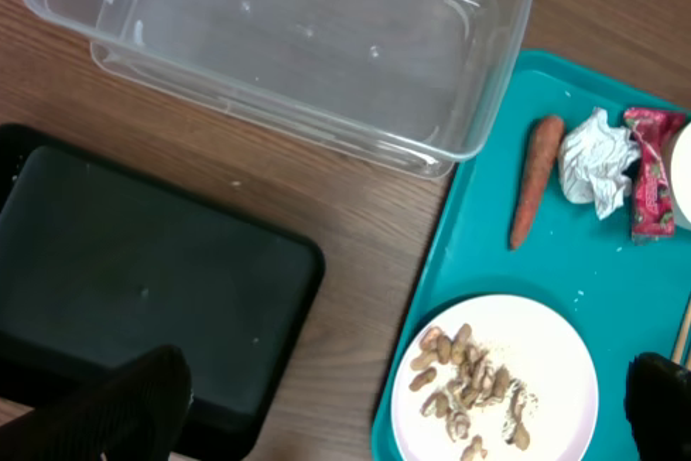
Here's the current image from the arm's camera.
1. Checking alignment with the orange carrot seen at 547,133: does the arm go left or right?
right
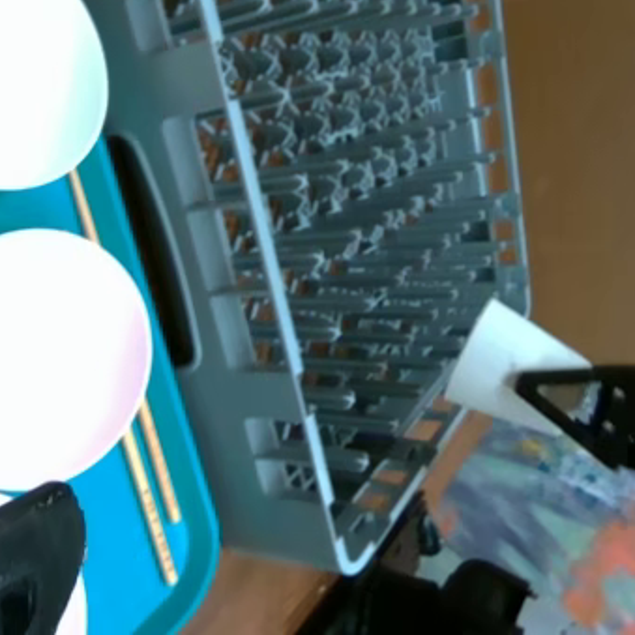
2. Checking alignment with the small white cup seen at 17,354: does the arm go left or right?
left
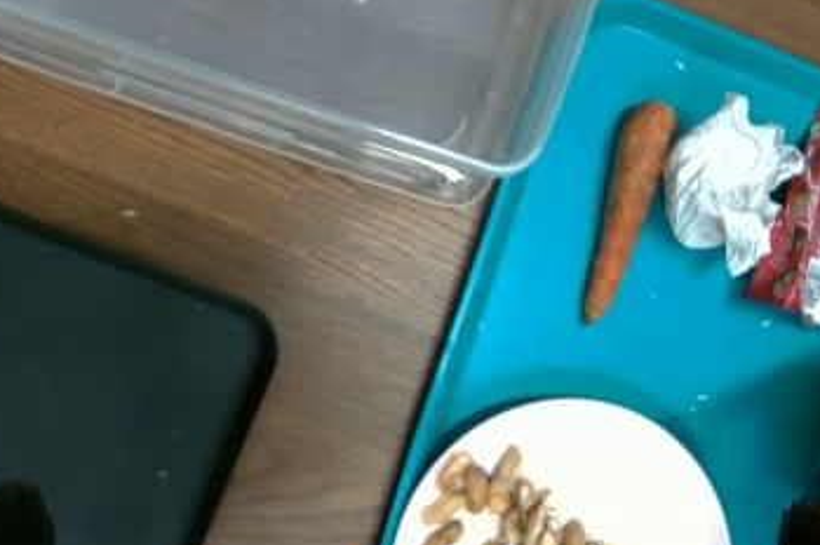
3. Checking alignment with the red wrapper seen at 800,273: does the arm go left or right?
right
